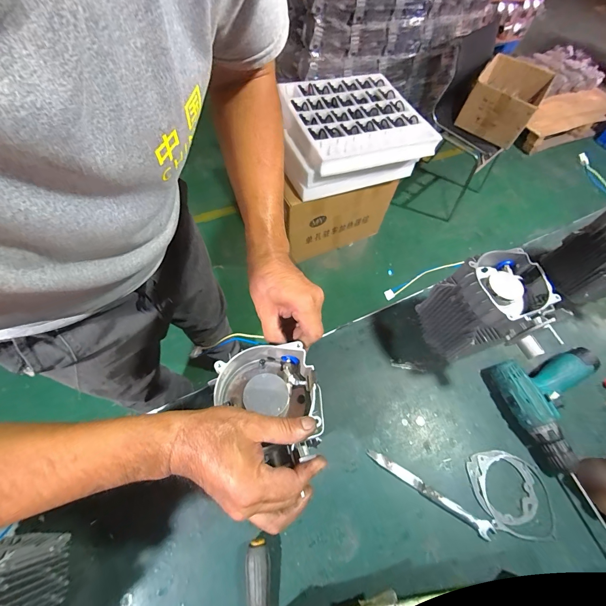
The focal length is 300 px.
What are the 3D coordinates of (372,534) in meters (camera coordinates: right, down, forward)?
(0.104, 0.346, 0.443)

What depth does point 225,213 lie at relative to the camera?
5.508 feet

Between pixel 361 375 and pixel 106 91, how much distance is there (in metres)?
0.52

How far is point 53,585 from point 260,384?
0.35 metres

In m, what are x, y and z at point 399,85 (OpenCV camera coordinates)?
(0.517, -1.165, 1.585)

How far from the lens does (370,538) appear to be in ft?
1.45

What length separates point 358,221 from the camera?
4.936 feet

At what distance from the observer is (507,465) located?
0.50 metres

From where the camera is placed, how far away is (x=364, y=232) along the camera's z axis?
162.1 centimetres

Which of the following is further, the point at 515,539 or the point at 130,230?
the point at 515,539

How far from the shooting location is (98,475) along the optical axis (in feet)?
0.76

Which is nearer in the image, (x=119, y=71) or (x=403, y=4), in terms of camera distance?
(x=119, y=71)

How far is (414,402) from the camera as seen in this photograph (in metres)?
0.54

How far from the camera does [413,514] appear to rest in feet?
1.50

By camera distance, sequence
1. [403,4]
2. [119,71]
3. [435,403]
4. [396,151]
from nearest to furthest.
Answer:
[119,71]
[435,403]
[396,151]
[403,4]

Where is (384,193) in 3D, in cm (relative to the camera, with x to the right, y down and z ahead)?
(38.9, -52.1, 140.8)

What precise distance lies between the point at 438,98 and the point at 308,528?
2.00m

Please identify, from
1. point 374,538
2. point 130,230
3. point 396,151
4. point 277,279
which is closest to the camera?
point 130,230

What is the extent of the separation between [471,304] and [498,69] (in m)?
1.90

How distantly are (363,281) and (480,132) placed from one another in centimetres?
91.9

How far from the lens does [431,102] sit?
1.63 meters

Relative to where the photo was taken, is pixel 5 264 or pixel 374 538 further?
pixel 374 538

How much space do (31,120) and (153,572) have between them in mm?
525
